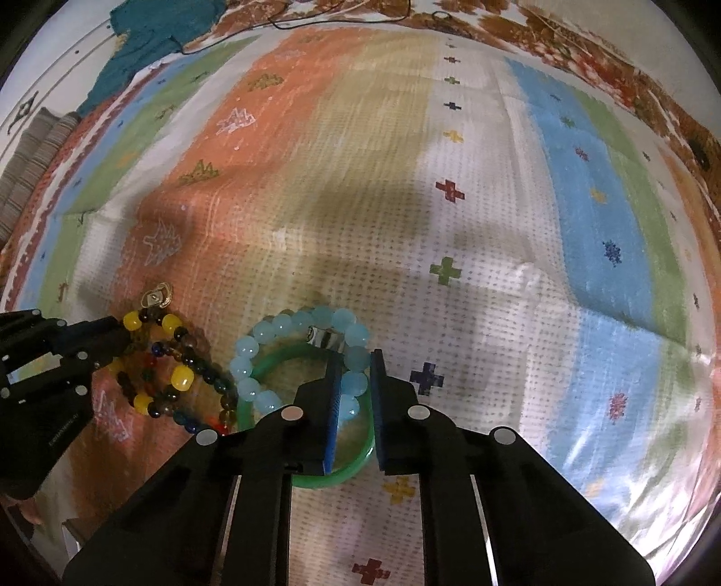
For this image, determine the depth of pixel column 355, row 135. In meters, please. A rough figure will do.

Roughly 0.18 meters

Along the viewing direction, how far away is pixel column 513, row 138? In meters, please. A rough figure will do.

Roughly 0.18 meters

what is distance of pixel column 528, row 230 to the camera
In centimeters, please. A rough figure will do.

Roughly 15 centimeters

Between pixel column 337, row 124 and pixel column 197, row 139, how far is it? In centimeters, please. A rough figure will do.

Roughly 13 centimeters

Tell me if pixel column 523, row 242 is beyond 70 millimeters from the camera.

Yes

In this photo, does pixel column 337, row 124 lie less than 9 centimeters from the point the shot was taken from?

No

